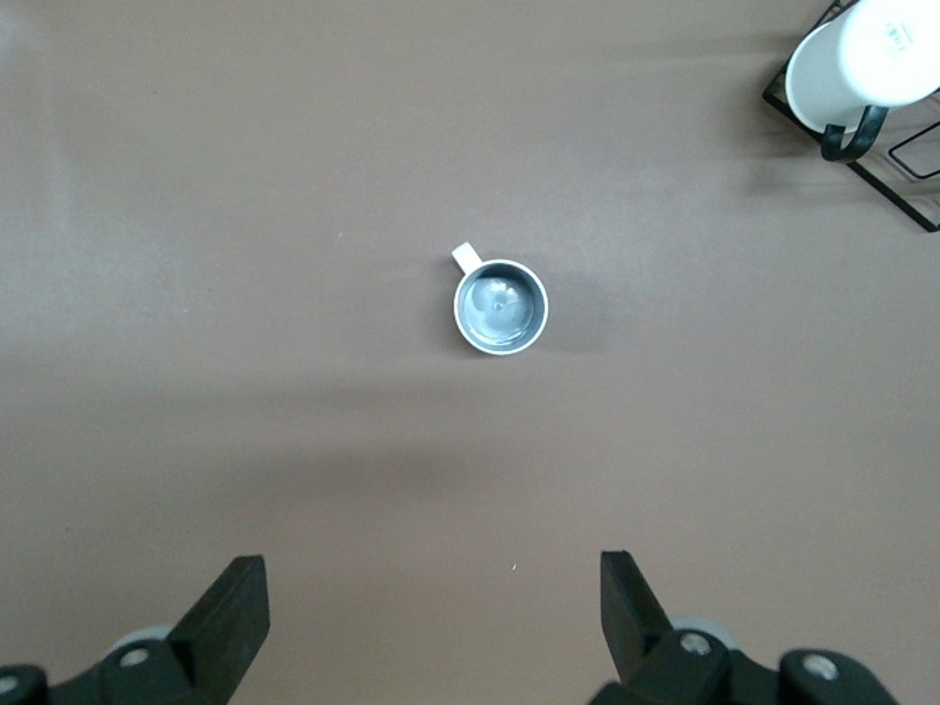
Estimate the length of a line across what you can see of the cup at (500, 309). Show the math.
Real size ≈ 9.2 cm
Opposite edges: (499, 261), (502, 355)
Size in pixels = √((502 − 499)² + (355 − 261)²) = 94 px
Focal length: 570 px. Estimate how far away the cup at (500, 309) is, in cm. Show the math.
Distance = focal length × real size ÷ size in pixels = 570 × 9.2 ÷ 94 = 55.8 cm
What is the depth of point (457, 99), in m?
0.572
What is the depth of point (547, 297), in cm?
53.1
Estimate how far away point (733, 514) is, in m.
0.601
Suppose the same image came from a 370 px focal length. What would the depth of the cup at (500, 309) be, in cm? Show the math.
Distance = focal length × real size ÷ size in pixels = 370 × 9.2 ÷ 94 = 36.2 cm
